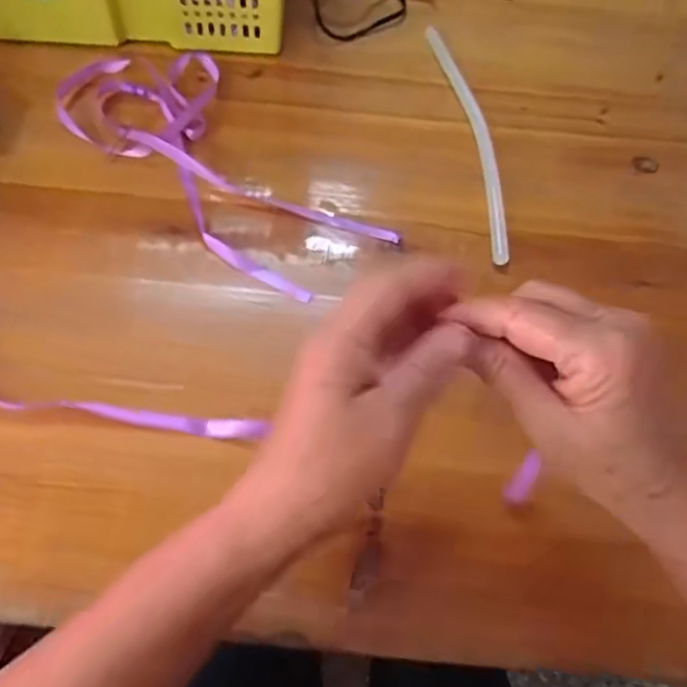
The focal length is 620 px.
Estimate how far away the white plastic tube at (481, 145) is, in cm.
54.0
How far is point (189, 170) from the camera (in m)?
0.499
